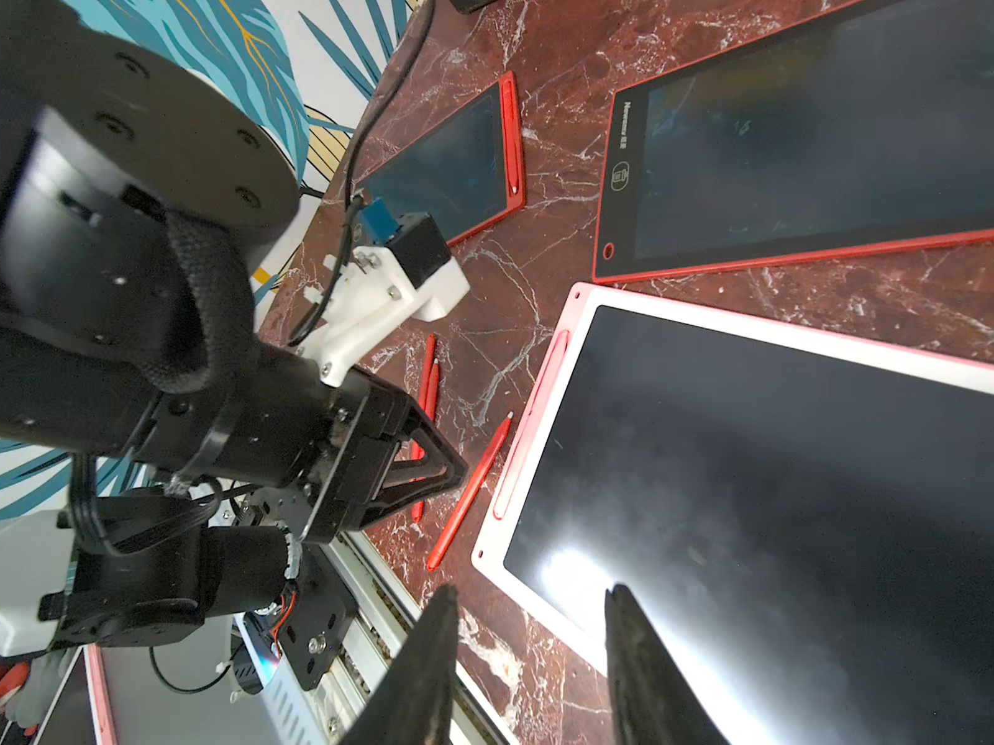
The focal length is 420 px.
To line the gripper up with the red-framed tablet near (900, 125), it needs to move 18.2 cm to the right.
In the photo, the red stylus near (502, 430) is found to the left of the gripper.
The remaining forward travel before the fingers are even with the red stylus near (502, 430) is 17.7 cm.
The gripper's remaining advance to be level with the red-framed tablet near (900, 125) is 17.2 cm.
